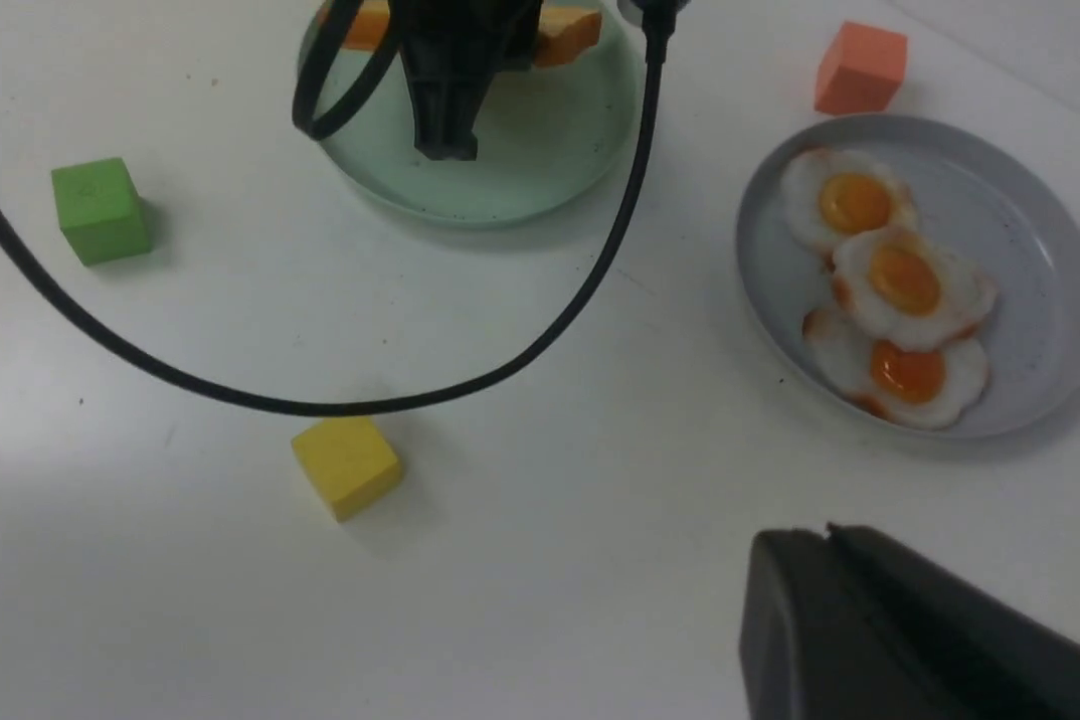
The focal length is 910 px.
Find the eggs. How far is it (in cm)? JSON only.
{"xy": [899, 281], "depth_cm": 45.7}
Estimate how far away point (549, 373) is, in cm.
45.3
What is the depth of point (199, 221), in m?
0.47
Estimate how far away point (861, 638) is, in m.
0.09
